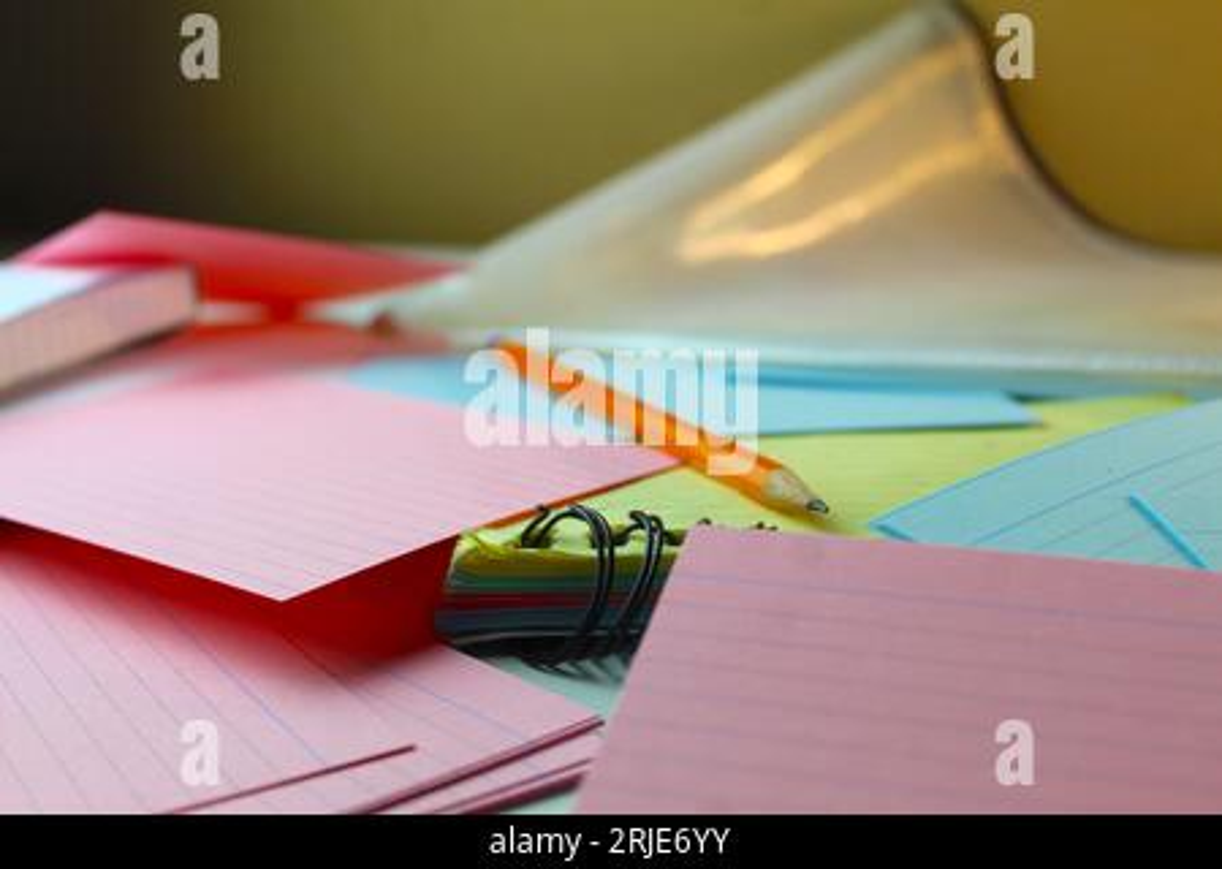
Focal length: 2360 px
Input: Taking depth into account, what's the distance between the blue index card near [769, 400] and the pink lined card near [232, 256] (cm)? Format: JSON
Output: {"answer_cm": 13.4}
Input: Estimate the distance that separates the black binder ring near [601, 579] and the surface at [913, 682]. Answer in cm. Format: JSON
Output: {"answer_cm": 5.4}
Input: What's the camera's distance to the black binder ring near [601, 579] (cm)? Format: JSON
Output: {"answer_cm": 33.8}
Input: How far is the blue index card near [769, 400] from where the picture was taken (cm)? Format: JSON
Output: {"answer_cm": 42.8}
